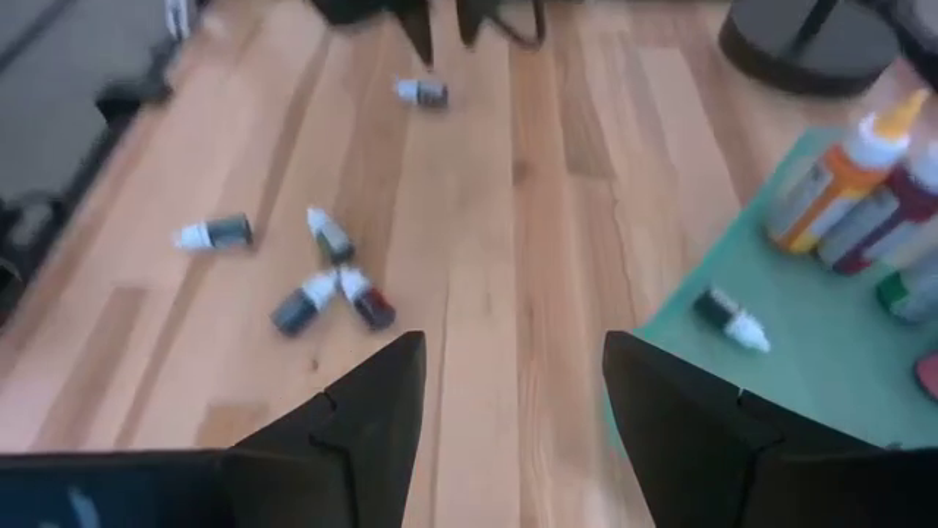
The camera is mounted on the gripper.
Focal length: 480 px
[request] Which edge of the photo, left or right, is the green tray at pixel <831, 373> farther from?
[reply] left
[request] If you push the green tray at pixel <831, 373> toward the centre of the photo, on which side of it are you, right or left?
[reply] right
